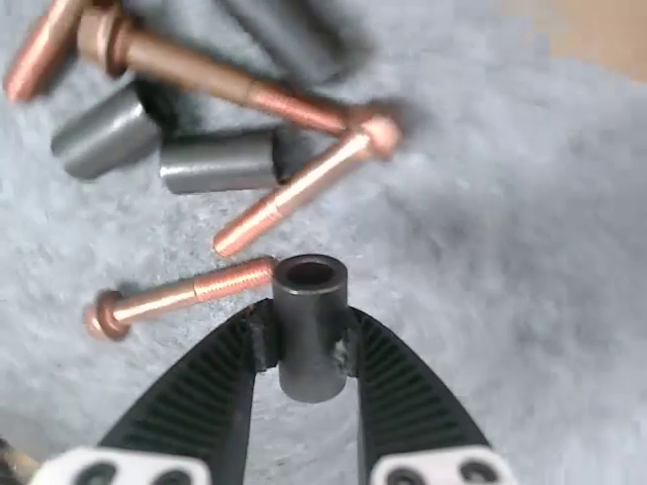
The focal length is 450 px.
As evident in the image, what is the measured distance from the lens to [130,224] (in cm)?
16.7

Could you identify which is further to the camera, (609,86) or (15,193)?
(15,193)

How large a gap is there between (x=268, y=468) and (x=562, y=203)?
0.184 metres

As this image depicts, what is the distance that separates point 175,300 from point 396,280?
8.3 cm

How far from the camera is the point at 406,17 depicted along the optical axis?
0.128 m

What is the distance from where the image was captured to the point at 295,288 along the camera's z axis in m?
0.112

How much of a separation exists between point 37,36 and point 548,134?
15.3cm

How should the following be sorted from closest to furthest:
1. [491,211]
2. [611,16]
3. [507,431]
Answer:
1. [611,16]
2. [491,211]
3. [507,431]

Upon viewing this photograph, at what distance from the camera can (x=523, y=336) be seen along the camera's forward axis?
0.595 ft

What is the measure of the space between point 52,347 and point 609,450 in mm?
256

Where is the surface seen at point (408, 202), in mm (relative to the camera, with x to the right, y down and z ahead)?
(26, -14, 156)

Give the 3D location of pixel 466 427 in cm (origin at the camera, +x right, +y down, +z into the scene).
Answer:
(2.5, 3.4, 8.5)

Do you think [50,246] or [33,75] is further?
[50,246]

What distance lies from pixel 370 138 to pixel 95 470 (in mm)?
100

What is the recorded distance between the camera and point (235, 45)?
13.4cm

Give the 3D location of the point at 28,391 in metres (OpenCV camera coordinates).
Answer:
(-0.143, 0.070, 0.214)

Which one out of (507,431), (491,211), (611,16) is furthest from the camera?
(507,431)

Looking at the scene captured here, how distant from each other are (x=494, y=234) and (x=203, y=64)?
4.30 inches

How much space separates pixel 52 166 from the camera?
158 mm

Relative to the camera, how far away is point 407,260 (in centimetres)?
16.7

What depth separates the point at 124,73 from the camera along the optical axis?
0.140 m

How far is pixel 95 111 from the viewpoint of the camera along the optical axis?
134 millimetres

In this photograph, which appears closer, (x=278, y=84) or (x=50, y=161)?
(x=278, y=84)
